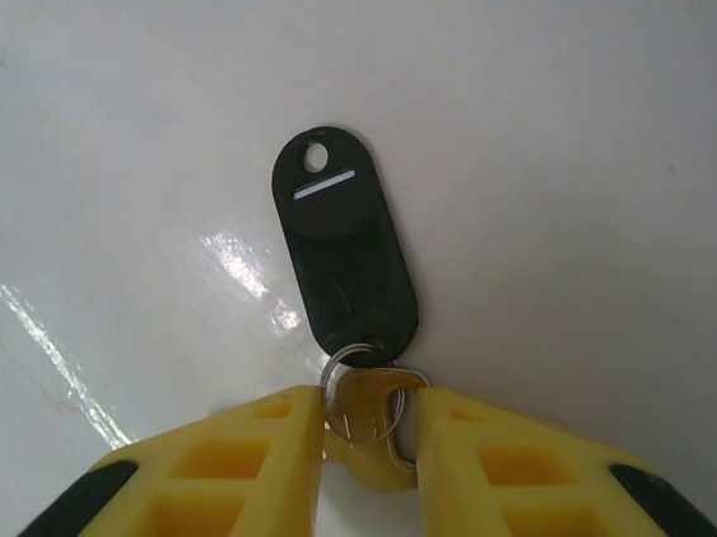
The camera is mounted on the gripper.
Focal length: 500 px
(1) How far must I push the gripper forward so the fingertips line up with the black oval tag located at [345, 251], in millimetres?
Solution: I'd say 18 mm.
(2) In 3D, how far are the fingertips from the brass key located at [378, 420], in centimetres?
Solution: Approximately 0.4 cm.
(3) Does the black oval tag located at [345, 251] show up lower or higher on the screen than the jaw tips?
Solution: In the photo, the black oval tag located at [345, 251] appears higher than the jaw tips.
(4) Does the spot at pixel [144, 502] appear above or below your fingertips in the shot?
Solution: In the shot, the spot at pixel [144, 502] is below the fingertips.
